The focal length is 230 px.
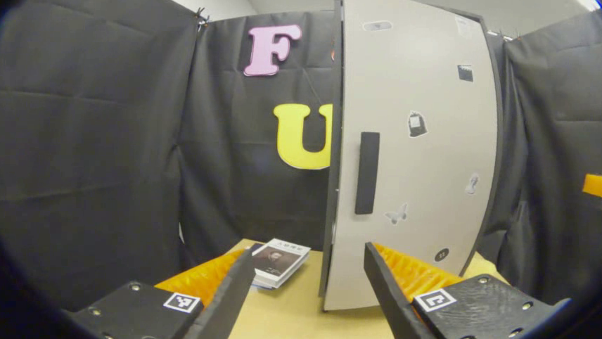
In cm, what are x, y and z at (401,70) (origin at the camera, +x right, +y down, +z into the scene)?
(18.7, -20.1, 34.5)

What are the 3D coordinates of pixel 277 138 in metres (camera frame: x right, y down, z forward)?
(-0.110, -0.163, 1.030)

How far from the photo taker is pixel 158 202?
91.8 cm

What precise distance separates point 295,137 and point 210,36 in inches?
35.52

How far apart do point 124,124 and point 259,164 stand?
726mm

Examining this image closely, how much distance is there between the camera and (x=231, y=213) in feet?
3.613

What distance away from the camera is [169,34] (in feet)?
2.995

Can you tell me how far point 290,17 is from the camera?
99.9 cm

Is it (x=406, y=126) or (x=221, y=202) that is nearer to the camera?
(x=406, y=126)

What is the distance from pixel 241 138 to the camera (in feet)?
3.485

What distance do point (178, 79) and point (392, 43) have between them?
1115 millimetres

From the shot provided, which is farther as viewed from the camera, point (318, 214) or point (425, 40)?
point (318, 214)

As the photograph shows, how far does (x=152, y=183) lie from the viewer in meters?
0.897

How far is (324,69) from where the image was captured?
3.219ft

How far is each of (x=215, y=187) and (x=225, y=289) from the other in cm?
106.7

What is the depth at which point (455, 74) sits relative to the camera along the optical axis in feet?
1.146

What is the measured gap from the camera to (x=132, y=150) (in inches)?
32.87

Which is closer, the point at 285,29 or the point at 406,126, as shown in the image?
the point at 406,126

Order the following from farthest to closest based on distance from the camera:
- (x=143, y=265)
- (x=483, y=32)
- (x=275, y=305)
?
1. (x=143, y=265)
2. (x=275, y=305)
3. (x=483, y=32)

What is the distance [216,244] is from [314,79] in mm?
1097

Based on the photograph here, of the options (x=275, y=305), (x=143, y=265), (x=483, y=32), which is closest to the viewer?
(x=483, y=32)

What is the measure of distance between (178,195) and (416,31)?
123.7 centimetres

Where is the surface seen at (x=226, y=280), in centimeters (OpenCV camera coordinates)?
(-4.0, 7.0, 10.4)
